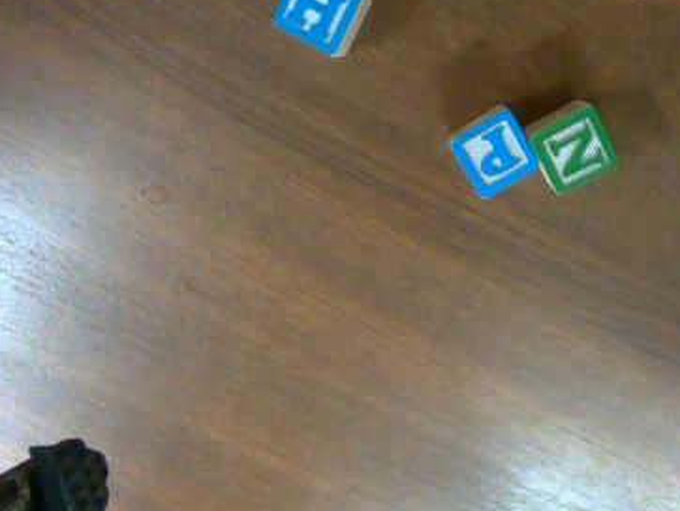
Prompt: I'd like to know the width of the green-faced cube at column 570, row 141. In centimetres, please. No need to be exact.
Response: My estimate is 3 centimetres.

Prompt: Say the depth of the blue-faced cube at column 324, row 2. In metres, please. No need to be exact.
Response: That's 0.25 metres.

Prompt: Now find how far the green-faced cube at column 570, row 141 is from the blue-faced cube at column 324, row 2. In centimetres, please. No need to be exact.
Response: My estimate is 12 centimetres.

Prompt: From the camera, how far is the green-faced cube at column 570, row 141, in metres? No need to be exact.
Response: Looks like 0.26 metres.

